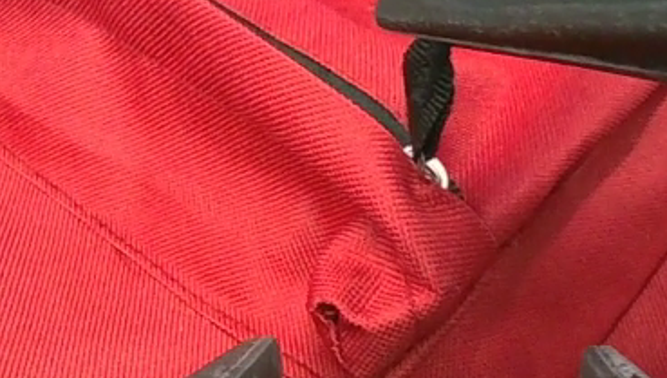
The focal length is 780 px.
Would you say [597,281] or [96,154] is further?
[96,154]

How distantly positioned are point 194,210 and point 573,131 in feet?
0.304

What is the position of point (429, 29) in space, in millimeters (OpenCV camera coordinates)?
(14, -23, 116)

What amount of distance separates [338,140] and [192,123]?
0.043m

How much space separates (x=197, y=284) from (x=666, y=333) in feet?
0.379

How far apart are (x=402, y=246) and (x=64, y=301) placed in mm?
85

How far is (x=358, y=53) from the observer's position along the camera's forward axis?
225 mm

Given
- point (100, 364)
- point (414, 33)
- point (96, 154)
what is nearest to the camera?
point (414, 33)

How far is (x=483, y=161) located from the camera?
0.570 ft

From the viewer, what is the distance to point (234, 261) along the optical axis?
0.189 meters

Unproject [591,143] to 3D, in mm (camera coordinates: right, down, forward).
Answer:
(62, -11, 181)

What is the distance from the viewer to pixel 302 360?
17.5cm

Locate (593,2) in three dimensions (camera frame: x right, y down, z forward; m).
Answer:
(0.031, -0.022, 0.090)

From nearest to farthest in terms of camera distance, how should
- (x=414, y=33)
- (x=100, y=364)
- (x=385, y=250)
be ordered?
(x=414, y=33)
(x=385, y=250)
(x=100, y=364)

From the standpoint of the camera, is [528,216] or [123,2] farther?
[123,2]

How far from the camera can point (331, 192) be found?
0.174 meters

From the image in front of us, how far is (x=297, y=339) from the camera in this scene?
0.177 meters

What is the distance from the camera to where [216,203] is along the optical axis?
193 mm

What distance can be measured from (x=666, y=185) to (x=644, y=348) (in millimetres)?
42

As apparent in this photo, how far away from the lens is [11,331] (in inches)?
7.48

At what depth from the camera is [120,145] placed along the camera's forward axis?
0.206 m

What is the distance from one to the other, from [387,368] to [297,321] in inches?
0.95
